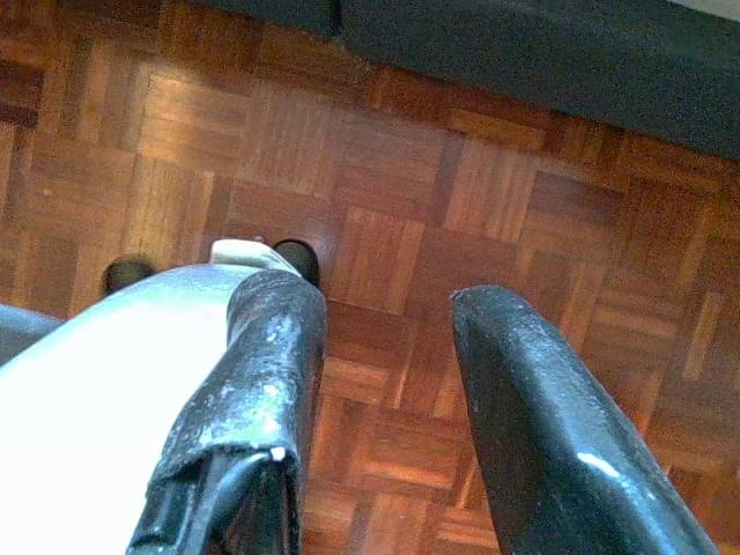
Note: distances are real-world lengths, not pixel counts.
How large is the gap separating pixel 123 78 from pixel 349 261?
1.253ft

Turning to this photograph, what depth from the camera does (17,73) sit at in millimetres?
600

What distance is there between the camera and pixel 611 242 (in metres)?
0.66

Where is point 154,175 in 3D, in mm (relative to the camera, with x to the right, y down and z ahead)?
(-279, -130, 620)

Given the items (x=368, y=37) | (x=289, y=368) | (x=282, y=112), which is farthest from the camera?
(x=282, y=112)

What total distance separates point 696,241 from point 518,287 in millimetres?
274

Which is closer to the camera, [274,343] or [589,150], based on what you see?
[274,343]

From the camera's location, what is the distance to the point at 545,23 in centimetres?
37.6

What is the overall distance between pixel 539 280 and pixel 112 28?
0.67 meters

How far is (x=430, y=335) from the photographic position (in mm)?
670

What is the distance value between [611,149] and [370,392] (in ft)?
1.60

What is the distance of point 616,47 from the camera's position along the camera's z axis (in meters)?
0.38

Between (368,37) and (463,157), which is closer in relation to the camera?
(368,37)

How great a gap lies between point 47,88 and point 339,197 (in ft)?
1.32

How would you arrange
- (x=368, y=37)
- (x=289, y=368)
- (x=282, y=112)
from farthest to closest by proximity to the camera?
(x=282, y=112), (x=368, y=37), (x=289, y=368)

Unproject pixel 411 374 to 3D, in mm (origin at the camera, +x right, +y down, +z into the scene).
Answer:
(71, 150, 678)

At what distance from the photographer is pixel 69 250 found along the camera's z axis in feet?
2.07

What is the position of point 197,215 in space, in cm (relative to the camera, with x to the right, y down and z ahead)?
(-22.5, -7.7, 62.8)

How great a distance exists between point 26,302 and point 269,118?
42.2 centimetres

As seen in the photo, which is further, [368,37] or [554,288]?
[554,288]

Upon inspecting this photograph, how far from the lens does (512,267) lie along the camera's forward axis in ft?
2.17

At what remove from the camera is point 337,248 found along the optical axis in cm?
64.5

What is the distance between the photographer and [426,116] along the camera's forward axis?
62.1 centimetres
